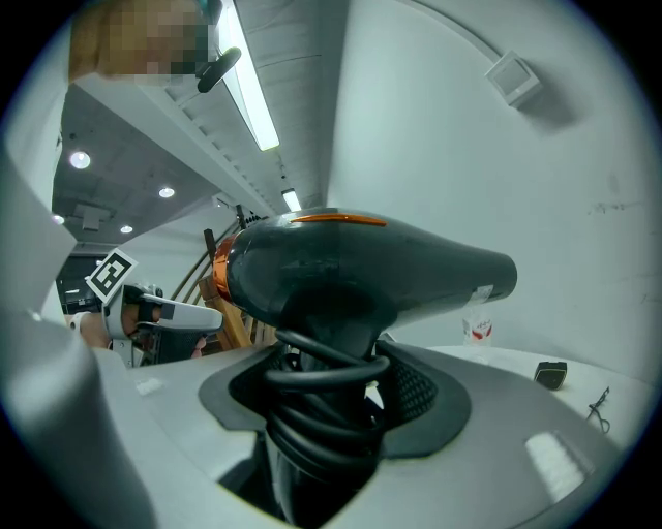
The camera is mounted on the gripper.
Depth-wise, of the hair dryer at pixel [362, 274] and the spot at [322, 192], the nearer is the hair dryer at pixel [362, 274].
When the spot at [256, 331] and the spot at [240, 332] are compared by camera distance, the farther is the spot at [256, 331].
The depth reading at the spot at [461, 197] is 1.2 feet.
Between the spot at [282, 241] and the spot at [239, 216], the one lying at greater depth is the spot at [239, 216].
